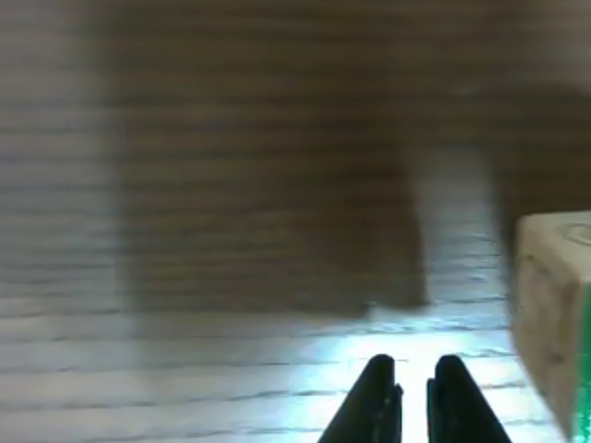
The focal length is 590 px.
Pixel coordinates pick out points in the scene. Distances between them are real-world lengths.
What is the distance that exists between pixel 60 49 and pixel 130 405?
0.063m

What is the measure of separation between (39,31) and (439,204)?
69 millimetres

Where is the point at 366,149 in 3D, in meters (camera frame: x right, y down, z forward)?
(0.012, -0.012, 0.100)

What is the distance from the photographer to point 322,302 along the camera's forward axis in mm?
109

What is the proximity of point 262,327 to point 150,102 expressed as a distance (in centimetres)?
4.3

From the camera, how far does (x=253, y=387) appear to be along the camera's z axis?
0.374 feet

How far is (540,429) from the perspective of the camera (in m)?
0.115

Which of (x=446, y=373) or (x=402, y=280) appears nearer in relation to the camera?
(x=446, y=373)

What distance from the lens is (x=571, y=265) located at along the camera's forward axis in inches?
3.09

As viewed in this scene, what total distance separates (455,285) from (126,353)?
0.060 metres

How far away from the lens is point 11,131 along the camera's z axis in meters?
0.102

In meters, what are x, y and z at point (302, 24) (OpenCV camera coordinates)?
(0.001, -0.032, 0.095)

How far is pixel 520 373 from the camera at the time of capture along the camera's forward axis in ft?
0.365

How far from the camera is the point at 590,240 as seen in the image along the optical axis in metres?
0.086

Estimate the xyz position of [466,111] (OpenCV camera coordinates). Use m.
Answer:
(0.029, -0.019, 0.097)

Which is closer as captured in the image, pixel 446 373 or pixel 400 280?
pixel 446 373

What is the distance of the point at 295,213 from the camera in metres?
0.104

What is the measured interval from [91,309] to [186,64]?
4.6cm

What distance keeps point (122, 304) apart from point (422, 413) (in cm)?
5.9

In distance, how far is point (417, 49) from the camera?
95 millimetres
